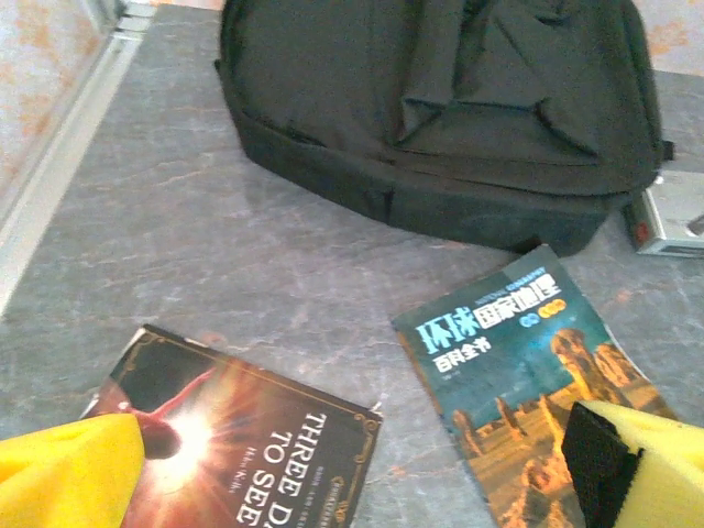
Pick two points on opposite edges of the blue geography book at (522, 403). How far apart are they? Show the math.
Real size ≈ 15.8 cm
Edges: (455, 440), (621, 350)
Apparent size = √((621 − 455)² + (440 − 350)²) = 189 px
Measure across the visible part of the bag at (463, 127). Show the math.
Real size ≈ 36.9 cm
Edges: (237, 127), (660, 127)
Apparent size = 660 − 237 = 423 px
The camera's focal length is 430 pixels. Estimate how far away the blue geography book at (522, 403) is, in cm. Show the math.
Distance from the camera = focal length × real size ÷ apparent size = 430 × 15.8 ÷ 189 = 35.9 cm
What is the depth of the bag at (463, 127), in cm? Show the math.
Distance from the camera = focal length × real size ÷ apparent size = 430 × 36.9 ÷ 423 = 37.5 cm
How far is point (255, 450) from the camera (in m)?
0.315
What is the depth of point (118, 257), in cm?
38.7
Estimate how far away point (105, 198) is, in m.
0.415
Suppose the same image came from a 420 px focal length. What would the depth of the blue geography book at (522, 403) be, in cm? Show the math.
Distance from the camera = focal length × real size ÷ apparent size = 420 × 15.8 ÷ 189 = 35.1 cm
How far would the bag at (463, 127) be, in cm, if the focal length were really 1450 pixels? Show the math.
Distance from the camera = focal length × real size ÷ apparent size = 1450 × 36.9 ÷ 423 = 126.5 cm
